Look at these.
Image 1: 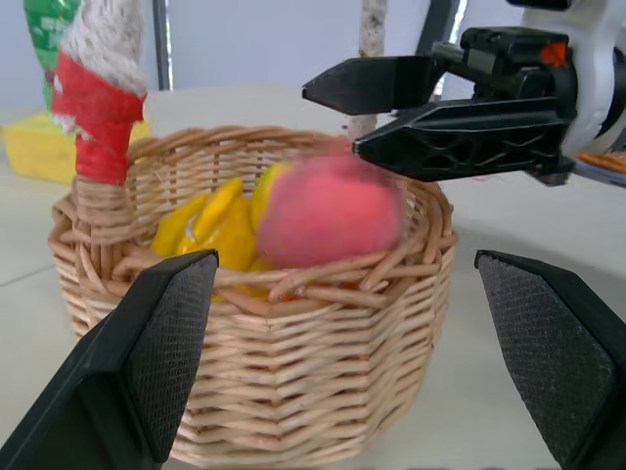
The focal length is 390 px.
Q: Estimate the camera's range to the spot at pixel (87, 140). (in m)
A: about 0.120 m
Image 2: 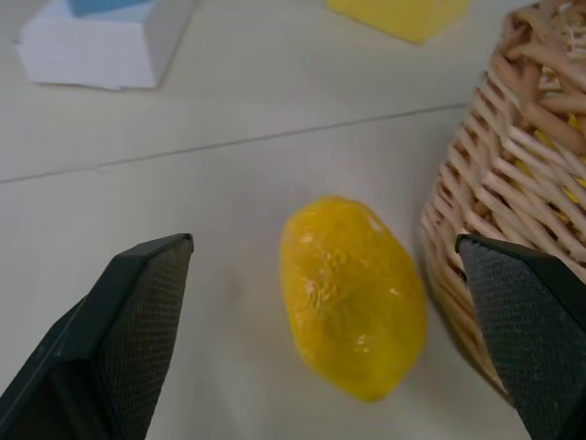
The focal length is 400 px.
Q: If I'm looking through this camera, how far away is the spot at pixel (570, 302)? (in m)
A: about 0.066 m
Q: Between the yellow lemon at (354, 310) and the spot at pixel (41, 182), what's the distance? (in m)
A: about 0.168 m
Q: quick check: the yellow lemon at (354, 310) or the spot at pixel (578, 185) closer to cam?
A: the spot at pixel (578, 185)
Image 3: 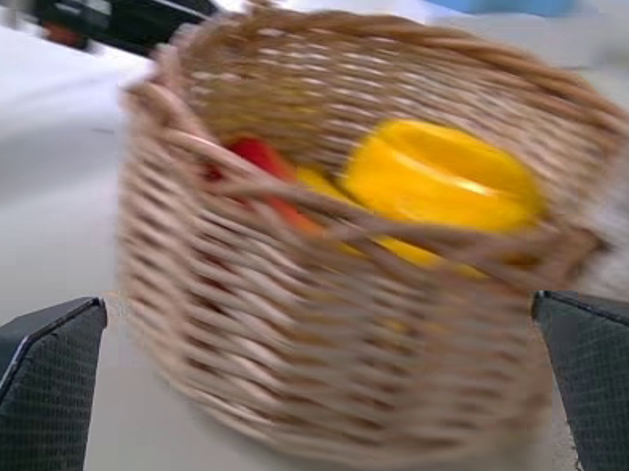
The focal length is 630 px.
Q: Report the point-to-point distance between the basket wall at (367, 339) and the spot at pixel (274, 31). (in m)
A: about 0.162 m
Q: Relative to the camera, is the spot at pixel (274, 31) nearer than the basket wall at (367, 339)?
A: nope
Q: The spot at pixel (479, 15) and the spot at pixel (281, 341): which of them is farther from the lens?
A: the spot at pixel (479, 15)
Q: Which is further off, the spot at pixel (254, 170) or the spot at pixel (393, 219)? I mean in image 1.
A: the spot at pixel (254, 170)
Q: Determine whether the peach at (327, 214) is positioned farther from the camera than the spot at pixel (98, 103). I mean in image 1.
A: yep
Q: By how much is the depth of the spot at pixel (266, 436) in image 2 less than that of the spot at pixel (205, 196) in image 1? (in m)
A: 0.138 m
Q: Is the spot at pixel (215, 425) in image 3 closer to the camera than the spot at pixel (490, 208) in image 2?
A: nope
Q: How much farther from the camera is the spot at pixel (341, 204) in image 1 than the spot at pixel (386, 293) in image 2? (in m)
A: 0.031 m
